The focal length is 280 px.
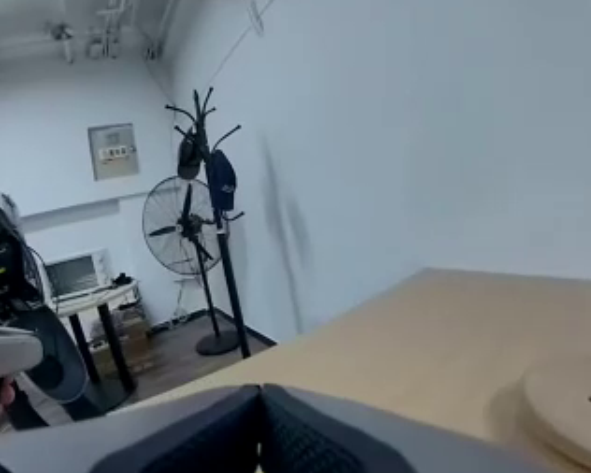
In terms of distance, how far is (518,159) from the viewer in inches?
25.82

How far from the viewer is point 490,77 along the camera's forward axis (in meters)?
0.655

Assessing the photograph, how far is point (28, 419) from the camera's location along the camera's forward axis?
2.519 feet

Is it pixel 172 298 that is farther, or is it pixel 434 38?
pixel 172 298

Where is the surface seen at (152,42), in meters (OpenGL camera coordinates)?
(-1.391, 1.999, -2.320)

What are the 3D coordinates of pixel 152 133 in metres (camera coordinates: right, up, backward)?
(-1.435, 1.069, -2.565)

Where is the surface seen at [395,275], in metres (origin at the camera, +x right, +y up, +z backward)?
(0.386, -0.148, -1.063)

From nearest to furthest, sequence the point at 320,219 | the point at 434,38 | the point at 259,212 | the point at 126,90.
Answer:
the point at 434,38 < the point at 320,219 < the point at 259,212 < the point at 126,90

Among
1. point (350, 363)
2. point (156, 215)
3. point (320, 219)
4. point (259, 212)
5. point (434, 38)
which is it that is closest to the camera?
point (350, 363)

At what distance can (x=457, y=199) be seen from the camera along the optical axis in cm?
82.1

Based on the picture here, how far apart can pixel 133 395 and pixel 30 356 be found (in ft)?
6.319

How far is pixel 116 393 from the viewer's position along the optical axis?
1.510 meters

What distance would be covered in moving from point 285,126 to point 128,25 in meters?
2.128

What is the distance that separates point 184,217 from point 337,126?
1325 millimetres

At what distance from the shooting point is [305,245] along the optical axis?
1.469m

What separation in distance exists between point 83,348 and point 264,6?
8.164ft

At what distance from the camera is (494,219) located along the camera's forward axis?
0.742 meters

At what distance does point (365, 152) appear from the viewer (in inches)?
41.66

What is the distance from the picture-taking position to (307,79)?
3.929 ft

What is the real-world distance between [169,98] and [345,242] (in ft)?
8.366

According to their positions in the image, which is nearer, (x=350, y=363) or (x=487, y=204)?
(x=350, y=363)

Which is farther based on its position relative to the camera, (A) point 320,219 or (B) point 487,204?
(A) point 320,219

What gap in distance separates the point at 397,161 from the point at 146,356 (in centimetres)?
234.8
